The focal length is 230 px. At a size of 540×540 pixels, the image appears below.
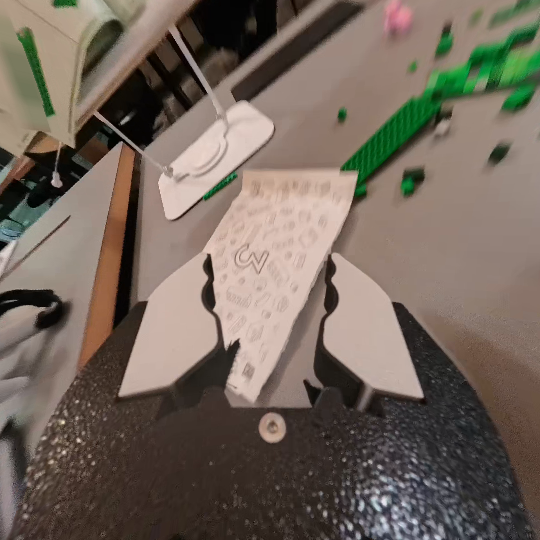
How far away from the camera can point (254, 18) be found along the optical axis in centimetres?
155.0

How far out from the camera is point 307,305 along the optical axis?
0.659 ft

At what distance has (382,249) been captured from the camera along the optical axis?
0.623 ft

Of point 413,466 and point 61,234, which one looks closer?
point 413,466

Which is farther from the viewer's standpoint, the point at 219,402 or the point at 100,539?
the point at 219,402

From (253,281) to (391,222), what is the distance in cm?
13.7

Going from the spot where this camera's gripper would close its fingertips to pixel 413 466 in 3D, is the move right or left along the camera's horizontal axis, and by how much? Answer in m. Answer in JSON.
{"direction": "right", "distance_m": 0.028}

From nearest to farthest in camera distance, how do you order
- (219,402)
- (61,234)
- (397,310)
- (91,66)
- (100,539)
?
(100,539) → (219,402) → (397,310) → (91,66) → (61,234)

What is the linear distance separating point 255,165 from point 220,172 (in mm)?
64

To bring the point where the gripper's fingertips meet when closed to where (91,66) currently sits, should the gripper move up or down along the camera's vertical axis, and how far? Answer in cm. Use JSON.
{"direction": "up", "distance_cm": 21.2}

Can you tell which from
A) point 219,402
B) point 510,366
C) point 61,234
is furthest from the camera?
point 61,234

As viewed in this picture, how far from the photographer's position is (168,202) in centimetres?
39.9

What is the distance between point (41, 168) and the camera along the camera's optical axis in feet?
5.329

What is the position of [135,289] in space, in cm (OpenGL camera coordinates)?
(-20.4, -3.0, -34.3)

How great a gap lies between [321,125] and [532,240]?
248 mm

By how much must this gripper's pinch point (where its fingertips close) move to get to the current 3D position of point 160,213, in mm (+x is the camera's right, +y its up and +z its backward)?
(-196, 91, -259)

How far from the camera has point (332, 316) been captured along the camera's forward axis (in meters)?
0.083

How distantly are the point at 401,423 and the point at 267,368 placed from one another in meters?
0.144

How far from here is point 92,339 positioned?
0.271 metres

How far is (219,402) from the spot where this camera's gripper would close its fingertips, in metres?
0.098

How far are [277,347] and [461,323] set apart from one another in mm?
129

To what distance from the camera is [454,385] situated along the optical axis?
2.44 inches

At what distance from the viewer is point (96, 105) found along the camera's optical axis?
0.903 feet

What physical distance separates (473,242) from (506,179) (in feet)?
0.186

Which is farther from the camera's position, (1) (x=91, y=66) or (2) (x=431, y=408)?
(1) (x=91, y=66)

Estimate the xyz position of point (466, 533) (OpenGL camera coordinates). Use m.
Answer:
(0.032, -0.043, -0.037)

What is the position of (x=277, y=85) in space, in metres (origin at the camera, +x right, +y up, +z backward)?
(0.013, 0.320, -0.393)
